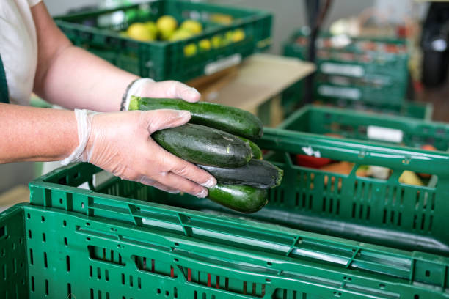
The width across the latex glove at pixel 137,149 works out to 10.3 centimeters.
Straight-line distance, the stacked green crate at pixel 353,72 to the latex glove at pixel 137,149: 173.0 centimeters.
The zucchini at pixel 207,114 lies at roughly 117.4 centimeters from the camera.
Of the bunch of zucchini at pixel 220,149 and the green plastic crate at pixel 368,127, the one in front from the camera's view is the bunch of zucchini.
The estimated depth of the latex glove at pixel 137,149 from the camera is 107.6 centimeters.
